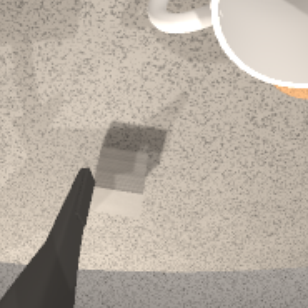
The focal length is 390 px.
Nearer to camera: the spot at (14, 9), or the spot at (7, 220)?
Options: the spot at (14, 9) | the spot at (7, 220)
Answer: the spot at (14, 9)
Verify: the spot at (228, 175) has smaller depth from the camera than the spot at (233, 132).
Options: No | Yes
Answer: No
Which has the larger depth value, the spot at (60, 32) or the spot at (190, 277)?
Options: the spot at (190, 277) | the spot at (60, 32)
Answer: the spot at (190, 277)
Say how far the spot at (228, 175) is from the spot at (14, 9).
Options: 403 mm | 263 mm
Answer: 263 mm
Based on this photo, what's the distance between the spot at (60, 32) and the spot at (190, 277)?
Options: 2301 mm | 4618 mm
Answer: 2301 mm
